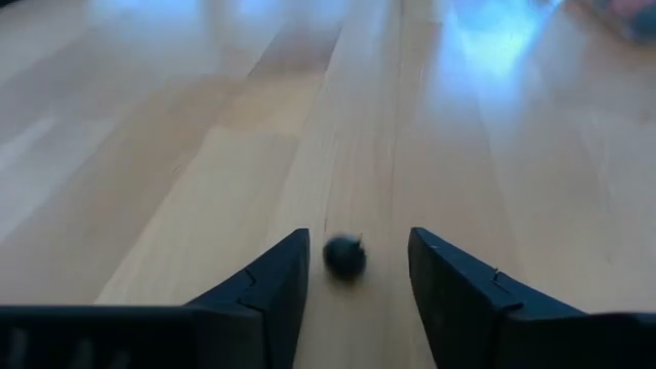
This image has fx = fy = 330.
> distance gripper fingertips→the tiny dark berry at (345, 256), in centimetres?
Around 0.6 centimetres
